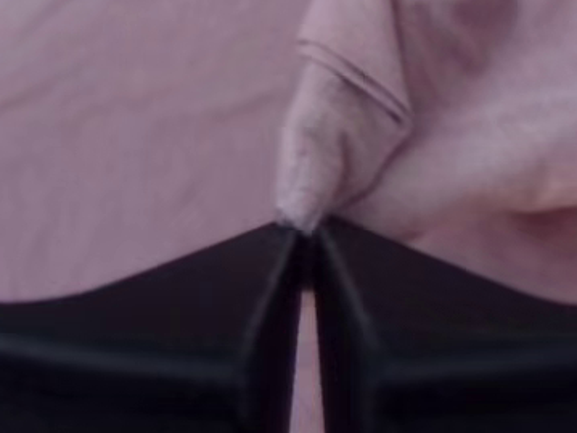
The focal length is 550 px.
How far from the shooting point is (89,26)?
0.806 feet

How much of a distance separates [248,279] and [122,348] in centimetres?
2.3

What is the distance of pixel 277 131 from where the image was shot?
0.678 feet

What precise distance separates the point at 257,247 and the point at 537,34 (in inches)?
5.21

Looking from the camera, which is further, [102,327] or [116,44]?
[116,44]

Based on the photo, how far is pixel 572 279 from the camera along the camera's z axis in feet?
0.50

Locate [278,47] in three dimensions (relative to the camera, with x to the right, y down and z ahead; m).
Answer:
(-0.004, -0.067, 0.213)

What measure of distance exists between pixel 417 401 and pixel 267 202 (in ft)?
0.53

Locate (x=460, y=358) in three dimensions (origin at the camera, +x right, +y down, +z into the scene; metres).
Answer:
(0.014, 0.012, 0.043)

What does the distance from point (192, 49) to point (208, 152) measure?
48 mm

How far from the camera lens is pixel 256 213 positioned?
0.668ft

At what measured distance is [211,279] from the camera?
0.07 metres

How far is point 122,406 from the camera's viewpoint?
4.6 centimetres

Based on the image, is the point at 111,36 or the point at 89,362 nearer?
the point at 89,362

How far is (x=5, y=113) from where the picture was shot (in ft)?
0.82

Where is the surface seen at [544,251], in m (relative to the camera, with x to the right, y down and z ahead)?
(0.076, 0.014, 0.155)

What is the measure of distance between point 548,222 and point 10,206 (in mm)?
226

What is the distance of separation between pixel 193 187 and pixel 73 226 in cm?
6.0

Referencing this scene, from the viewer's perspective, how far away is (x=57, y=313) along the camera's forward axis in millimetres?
53

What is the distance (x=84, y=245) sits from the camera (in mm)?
223

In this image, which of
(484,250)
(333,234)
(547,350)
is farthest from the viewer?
(484,250)

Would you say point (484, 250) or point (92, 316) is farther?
point (484, 250)

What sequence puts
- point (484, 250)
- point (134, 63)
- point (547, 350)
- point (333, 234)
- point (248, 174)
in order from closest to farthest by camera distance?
point (547, 350) → point (333, 234) → point (484, 250) → point (248, 174) → point (134, 63)
